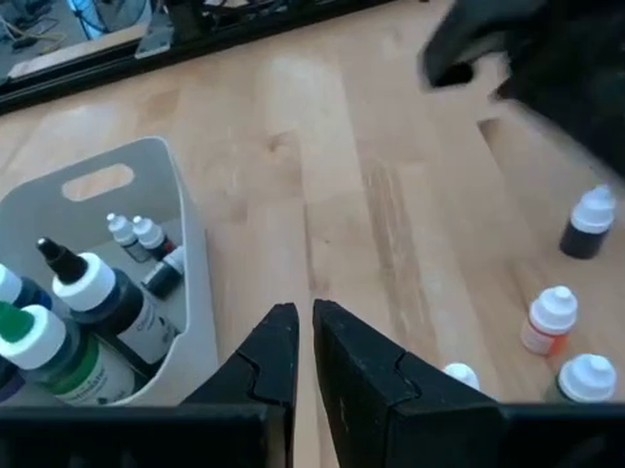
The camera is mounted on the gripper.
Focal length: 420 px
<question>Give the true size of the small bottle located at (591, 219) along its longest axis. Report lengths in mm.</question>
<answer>44 millimeters</answer>
